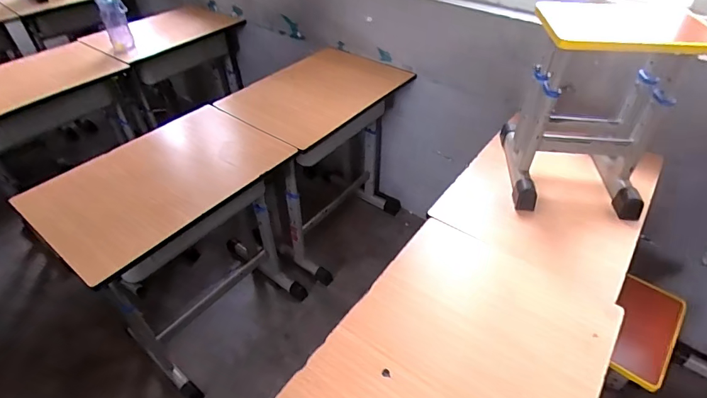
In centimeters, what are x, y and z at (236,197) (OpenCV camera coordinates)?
(-32.0, -0.4, 112.3)

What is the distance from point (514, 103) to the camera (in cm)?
143.3

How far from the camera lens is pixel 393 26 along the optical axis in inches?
60.25

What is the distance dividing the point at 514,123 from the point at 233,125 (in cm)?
89.2

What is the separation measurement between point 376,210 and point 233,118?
85.7cm

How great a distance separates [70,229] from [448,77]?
1.308 m

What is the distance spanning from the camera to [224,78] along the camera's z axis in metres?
2.196

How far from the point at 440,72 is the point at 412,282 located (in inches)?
36.60

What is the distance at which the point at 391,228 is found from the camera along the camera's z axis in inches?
77.78

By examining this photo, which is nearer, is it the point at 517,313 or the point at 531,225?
the point at 517,313

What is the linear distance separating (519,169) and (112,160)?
1.106 meters

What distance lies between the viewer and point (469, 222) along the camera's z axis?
1031mm

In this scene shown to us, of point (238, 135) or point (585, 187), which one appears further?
point (238, 135)

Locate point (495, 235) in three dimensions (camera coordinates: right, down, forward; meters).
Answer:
(0.345, 0.088, 1.002)

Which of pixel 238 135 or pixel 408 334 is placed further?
pixel 238 135

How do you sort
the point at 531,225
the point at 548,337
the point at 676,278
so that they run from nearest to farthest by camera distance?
the point at 548,337 < the point at 531,225 < the point at 676,278

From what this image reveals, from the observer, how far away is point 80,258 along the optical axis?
119.0 centimetres

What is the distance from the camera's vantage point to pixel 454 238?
39.15 inches

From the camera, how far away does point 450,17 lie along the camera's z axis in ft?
4.659

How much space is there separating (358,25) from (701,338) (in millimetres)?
1644

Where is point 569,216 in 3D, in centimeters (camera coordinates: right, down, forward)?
(53.3, 4.3, 101.5)

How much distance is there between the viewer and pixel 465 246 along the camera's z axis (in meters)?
0.979

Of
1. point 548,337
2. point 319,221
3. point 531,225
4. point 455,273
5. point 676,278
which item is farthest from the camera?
point 319,221
